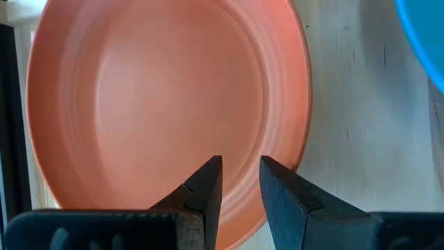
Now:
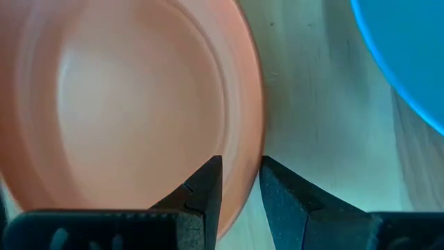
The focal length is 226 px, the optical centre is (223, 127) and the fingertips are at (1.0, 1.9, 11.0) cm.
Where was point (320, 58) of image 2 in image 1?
[355, 60]
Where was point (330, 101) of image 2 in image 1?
[365, 103]
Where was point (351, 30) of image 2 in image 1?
[388, 33]
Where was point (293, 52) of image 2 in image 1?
[328, 53]
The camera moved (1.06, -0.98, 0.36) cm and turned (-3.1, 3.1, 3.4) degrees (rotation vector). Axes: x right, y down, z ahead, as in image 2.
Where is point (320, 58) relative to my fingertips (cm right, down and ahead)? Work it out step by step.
Same point in image 1: (355, 60)
Lens distortion: small
Corrected for the turn = (355, 60) rotated by (3.1, -3.1, -3.4) degrees = (337, 41)
Parallax in x = 337 - 320 = 17 px
Pixels from centre = 337 - 223 = 114 px
Depth = (focal length × move right - pixels from centre × move ahead) / parallax = (226 × 1.06 - 114 × 0.36) / 17 = (239.56 - 41.04) / 17 = 198.52 / 17 = 11.7 cm
Right of the camera = (x - centre x) × depth / focal length = (320 - 223) × 11.7 / 226 = 5.0 cm
Down from the camera = (y - centre y) × depth / focal length = (58 - 127) × 11.7 / 226 = -3.6 cm
Offset = (right, down, depth) - fingertips = (5.0, -3.6, 11.7) - (1.0, 1.9, 11.0) = (4.0, -5.5, 0.7) cm
Would closing now pinch that exact spot? no
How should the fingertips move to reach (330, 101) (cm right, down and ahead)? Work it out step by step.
Same point in image 1: (365, 103)
Lens distortion: small
Corrected for the turn = (365, 103) rotated by (3.1, -3.1, -3.4) degrees = (348, 84)
Parallax in x = 348 - 330 = 18 px
Pixels from centre = 348 - 223 = 125 px
Depth = (focal length × move right - pixels from centre × move ahead) / parallax = (226 × 1.06 - 125 × 0.36) / 18 = (239.56 - 45) / 18 = 194.56 / 18 = 10.8 cm
Right of the camera = (x - centre x) × depth / focal length = (330 - 223) × 10.8 / 226 = 5.1 cm
Down from the camera = (y - centre y) × depth / focal length = (101 - 127) × 10.8 / 226 = -1.2 cm
Offset = (right, down, depth) - fingertips = (5.1, -1.2, 10.8) - (1.0, 1.9, 11.0) = (4.1, -3.1, -0.2) cm
Would closing now pinch that exact spot? no
